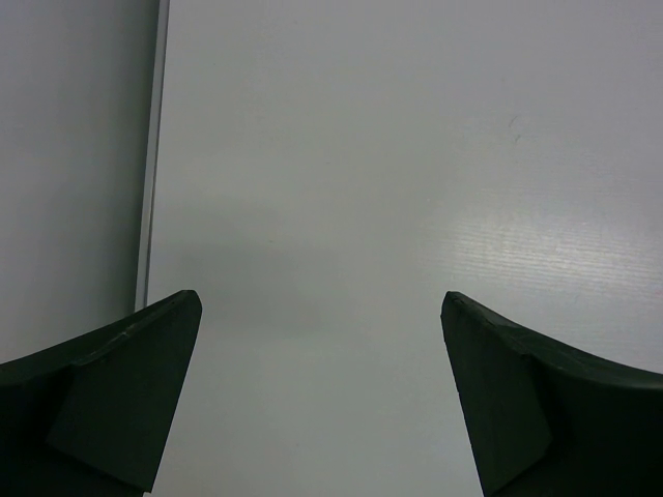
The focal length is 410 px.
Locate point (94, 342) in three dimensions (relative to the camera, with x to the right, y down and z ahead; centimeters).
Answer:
(-5.7, 2.1, 9.5)

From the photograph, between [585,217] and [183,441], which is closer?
[585,217]

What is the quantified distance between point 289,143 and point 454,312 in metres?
0.306

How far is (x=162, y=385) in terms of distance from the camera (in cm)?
12.0

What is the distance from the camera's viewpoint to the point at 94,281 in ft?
1.429

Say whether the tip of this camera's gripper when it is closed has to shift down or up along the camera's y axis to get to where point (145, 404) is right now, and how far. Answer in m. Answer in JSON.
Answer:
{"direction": "down", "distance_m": 0.025}

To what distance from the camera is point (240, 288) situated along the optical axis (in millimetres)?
409

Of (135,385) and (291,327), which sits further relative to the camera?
(291,327)

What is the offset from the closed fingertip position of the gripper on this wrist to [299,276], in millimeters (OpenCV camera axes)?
(-28, 6, 252)

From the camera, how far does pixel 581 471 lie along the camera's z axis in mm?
70

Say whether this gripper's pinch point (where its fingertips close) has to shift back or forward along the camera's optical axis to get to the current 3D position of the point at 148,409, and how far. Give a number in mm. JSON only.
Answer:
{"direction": "back", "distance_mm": 39}

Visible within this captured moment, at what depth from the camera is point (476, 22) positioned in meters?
0.376

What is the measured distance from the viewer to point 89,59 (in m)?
0.420

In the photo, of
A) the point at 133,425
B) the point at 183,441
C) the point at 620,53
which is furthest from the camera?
the point at 183,441

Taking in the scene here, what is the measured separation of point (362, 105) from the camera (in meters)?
0.390

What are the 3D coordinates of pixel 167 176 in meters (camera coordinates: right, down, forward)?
(-0.172, -0.080, 0.415)

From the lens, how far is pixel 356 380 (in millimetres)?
397

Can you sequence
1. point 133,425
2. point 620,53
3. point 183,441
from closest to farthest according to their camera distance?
point 133,425
point 620,53
point 183,441

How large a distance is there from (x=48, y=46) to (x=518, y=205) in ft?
1.538

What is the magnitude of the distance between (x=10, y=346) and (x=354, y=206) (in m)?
0.355

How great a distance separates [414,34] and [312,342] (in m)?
0.313

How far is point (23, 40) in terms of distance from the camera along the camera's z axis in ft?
1.169

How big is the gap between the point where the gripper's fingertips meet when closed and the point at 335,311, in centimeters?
25.2

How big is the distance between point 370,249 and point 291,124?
5.70 inches

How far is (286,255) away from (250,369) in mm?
122

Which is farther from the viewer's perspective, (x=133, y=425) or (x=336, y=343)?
(x=336, y=343)

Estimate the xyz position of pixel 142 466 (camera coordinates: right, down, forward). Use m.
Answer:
(-0.052, 0.057, 0.108)
